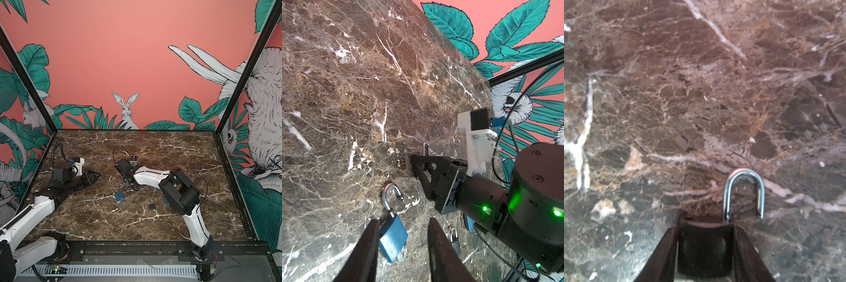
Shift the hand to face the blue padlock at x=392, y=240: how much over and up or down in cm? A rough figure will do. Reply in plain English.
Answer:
For the TCP to aim directly at the blue padlock at x=392, y=240, the required in-plane correction is 1 cm left and 14 cm down.
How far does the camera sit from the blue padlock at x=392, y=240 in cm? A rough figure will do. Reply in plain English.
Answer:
The depth of the blue padlock at x=392, y=240 is 23 cm.
